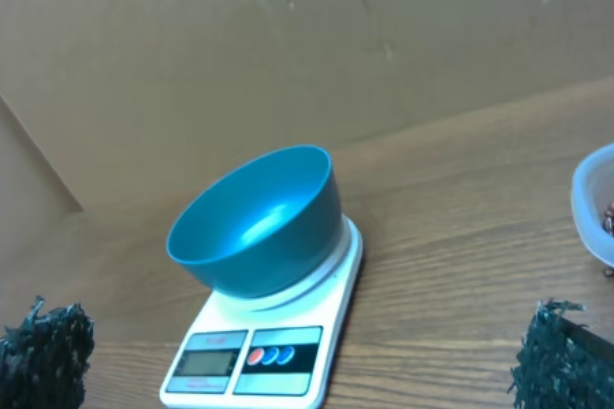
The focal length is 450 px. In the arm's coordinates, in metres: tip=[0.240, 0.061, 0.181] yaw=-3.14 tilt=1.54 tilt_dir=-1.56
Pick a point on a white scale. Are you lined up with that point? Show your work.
White scale: at (250, 367)
Going straight down, the gripper lands: below the image
Offset right in the image: about -0.133 m
Offset up in the image: about 0.172 m
Image right, in the arm's axes = (cos(yaw), sin(yaw)) = (cos(-3.14), sin(-3.14)) = (-1.000, -0.002)
Image up, in the arm's axes = (-sin(yaw), cos(yaw)) = (0.002, -1.000)
Move = offset right * image right + offset up * image up = -0.133 * (-1.000, -0.002) + 0.172 * (0.002, -1.000) = (0.133, -0.172) m
Goal = tip + move = (0.240, 0.061) + (0.133, -0.172) = (0.373, -0.111) m
Length of the move = sqrt(0.133^2 + (-0.172)^2) = 0.217 m
Lined up (within 0.02 m)? 0.217 >= 0.02, so no
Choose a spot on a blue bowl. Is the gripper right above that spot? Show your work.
Blue bowl: at (265, 257)
Going straight down, the gripper lands: below the image
Offset right in the image: about -0.089 m
Offset up in the image: about 0.206 m
Image right, in the arm's axes = (cos(yaw), sin(yaw)) = (cos(-3.14), sin(-3.14)) = (-1.000, -0.002)
Image up, in the arm's axes = (-sin(yaw), cos(yaw)) = (0.002, -1.000)
Move = offset right * image right + offset up * image up = -0.089 * (-1.000, -0.002) + 0.206 * (0.002, -1.000) = (0.089, -0.206) m
Goal = tip + move = (0.240, 0.061) + (0.089, -0.206) = (0.329, -0.145) m
Length of the move = sqrt(0.089^2 + (-0.206)^2) = 0.224 m
Lined up (within 0.02 m)? 0.224 >= 0.02, so no
